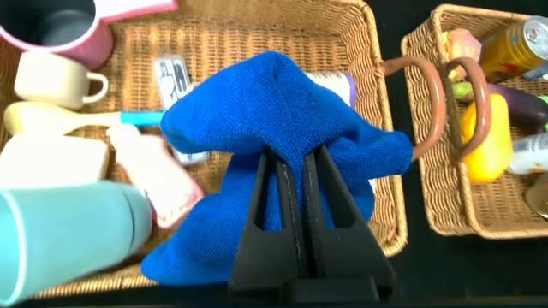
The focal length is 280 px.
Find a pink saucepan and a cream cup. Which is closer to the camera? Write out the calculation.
Pink saucepan: at (59, 25), depth ≈ 28.4 cm
Cream cup: at (51, 81), depth ≈ 24.7 cm
Compare the depths: 24.7 < 28.4
Closer to the camera: cream cup
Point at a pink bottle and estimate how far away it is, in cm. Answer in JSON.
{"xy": [158, 174], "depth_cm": 26.5}
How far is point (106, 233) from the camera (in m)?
0.210
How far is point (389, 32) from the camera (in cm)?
42.2
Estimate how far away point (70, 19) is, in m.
0.287
